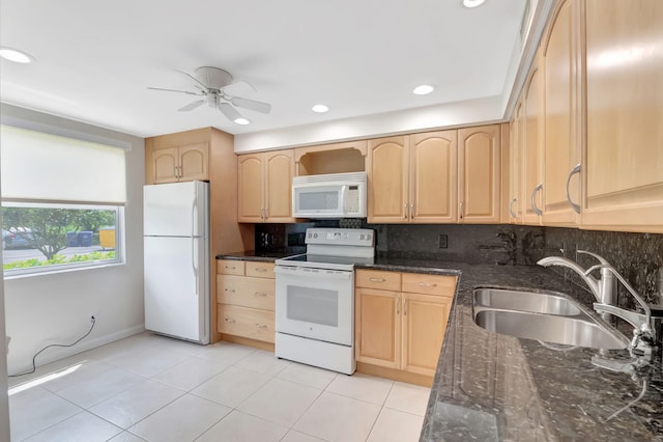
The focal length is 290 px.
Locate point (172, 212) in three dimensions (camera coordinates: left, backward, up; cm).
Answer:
(169, -314, 9)

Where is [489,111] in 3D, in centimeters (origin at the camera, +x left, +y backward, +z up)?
(-127, -236, 88)

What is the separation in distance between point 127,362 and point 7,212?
5.41 feet

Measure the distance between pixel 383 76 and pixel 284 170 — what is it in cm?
153

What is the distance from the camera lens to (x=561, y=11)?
3.28 feet

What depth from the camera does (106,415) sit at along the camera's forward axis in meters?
1.98

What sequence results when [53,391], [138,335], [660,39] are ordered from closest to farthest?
[660,39] → [53,391] → [138,335]

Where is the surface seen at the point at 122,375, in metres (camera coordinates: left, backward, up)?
(1.77, -2.50, -1.30)

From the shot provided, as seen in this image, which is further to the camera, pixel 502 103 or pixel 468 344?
pixel 502 103

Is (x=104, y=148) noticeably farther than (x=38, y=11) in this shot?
Yes

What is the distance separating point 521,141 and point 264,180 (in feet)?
7.97

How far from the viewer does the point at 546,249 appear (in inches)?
94.3

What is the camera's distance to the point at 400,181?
8.92 feet

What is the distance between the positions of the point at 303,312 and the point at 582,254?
2.09 meters

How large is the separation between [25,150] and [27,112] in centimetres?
33

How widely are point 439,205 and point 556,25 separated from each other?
165 cm

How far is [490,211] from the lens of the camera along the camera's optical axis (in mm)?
2451

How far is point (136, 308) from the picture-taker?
134 inches

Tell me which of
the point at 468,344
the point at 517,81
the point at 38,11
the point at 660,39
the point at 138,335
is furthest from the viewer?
the point at 138,335

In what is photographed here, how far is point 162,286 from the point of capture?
3232 mm

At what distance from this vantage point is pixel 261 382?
240 cm

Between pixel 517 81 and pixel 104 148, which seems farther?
pixel 104 148

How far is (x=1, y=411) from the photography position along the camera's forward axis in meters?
1.42
